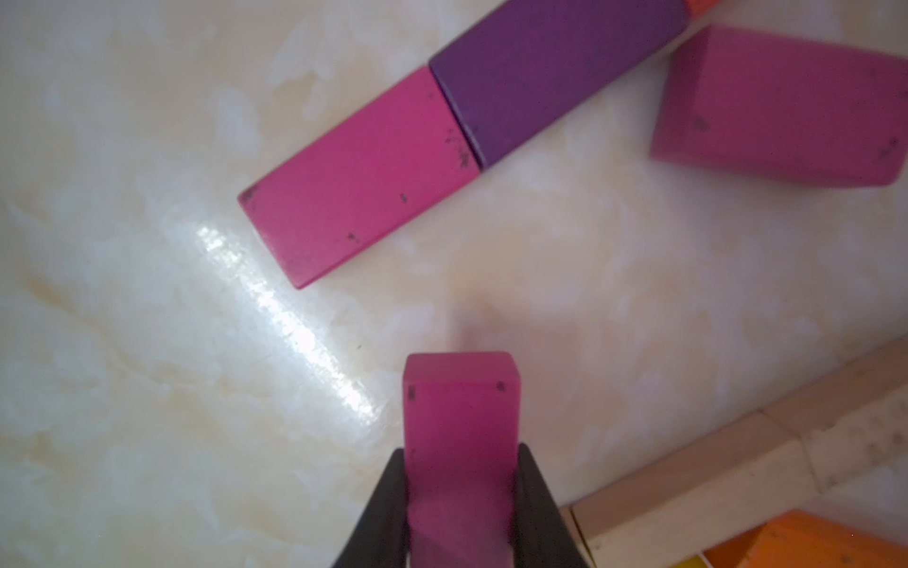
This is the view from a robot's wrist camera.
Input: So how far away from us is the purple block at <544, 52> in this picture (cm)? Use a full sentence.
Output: The purple block at <544, 52> appears at a camera distance of 8.0cm.
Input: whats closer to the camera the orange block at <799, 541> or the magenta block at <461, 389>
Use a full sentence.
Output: Of the orange block at <799, 541> and the magenta block at <461, 389>, the shallower in depth is the magenta block.
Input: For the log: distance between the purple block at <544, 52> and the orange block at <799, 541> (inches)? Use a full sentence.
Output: The orange block at <799, 541> lies at a distance from the purple block at <544, 52> of about 6.7in.
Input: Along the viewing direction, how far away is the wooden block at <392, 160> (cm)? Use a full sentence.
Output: The depth of the wooden block at <392, 160> is 8.4cm.
